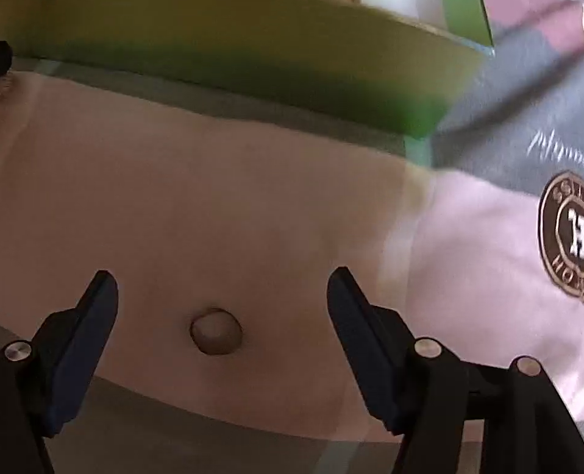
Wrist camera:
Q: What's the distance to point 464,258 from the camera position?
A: ~17.3 cm
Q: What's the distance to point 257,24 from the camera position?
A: ~12.8 cm
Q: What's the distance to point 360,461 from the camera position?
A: ~14.4 cm
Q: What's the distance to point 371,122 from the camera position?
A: ~17.9 cm
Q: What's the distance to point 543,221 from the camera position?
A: ~18.6 cm
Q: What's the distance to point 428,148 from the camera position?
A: ~18.0 cm
